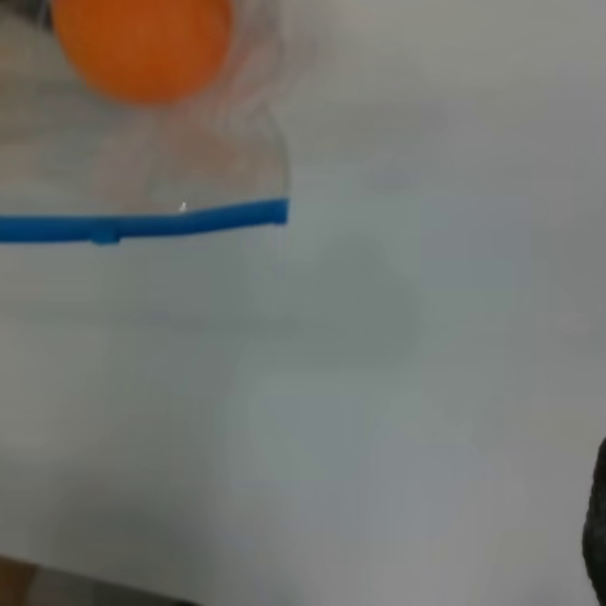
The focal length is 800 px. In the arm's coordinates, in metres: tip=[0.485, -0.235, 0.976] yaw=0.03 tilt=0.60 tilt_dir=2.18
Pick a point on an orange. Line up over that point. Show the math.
Orange: pixel (144, 29)
Where the gripper would land: (445, 410)
Offset right in the image ~ -0.111 m
Offset up in the image ~ 0.161 m
Image right, in the arm's axes = (cos(yaw), sin(yaw)) = (cos(0.03), sin(0.03)) = (1.000, 0.030)
Image up, in the arm's axes = (-sin(yaw), cos(yaw)) = (-0.030, 1.000)
Move = offset right * image right + offset up * image up = -0.111 * (1.000, 0.030) + 0.161 * (-0.030, 1.000) = (-0.116, 0.158) m
Goal = tip + move = (0.485, -0.235) + (-0.116, 0.158) = (0.369, -0.077) m
Distance to move = sqrt((-0.116)**2 + 0.158**2) = 0.196 m
Lined up to begin with (within 0.02 m)? 0.196 >= 0.02, so no
